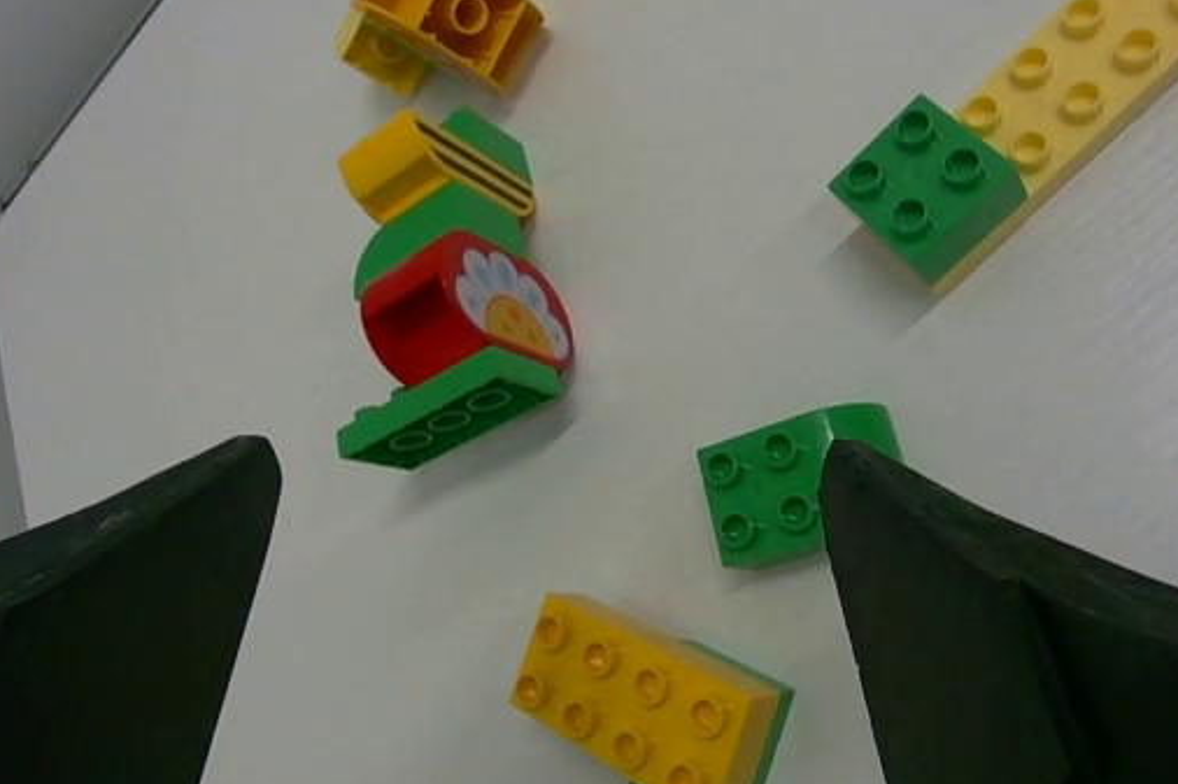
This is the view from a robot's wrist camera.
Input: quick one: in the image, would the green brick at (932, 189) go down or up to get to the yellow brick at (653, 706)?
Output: down
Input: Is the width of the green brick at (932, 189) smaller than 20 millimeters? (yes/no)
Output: No
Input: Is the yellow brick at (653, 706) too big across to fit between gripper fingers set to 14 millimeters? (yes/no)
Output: Yes
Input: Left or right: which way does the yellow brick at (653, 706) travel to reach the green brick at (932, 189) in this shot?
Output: right
